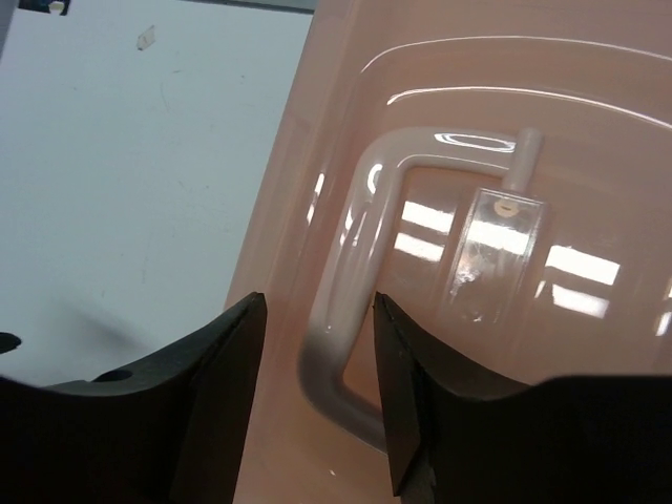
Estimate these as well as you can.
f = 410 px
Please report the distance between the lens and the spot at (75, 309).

492 mm

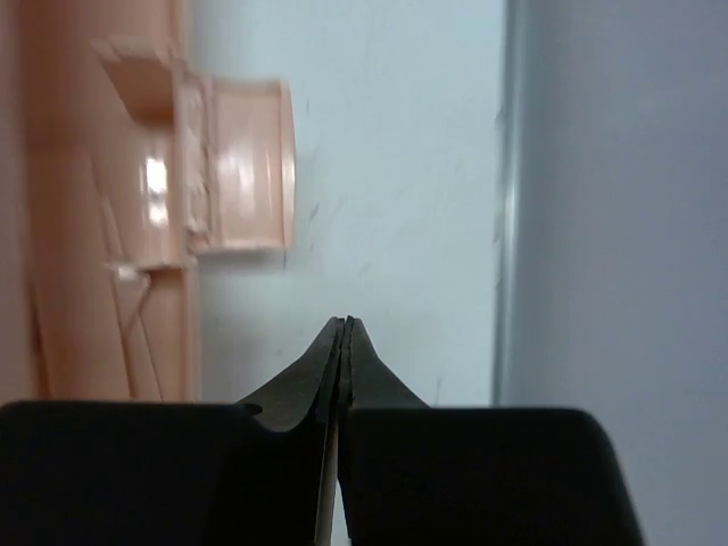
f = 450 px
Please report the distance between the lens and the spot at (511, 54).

434 mm

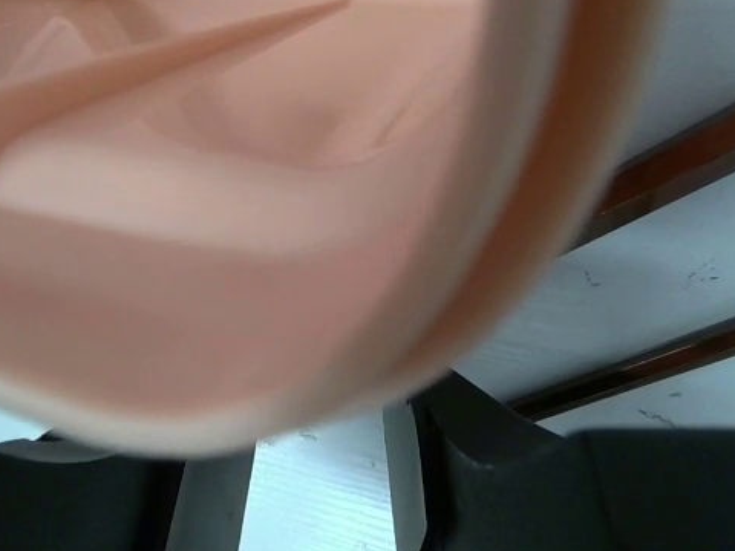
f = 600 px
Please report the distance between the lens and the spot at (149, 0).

125 mm

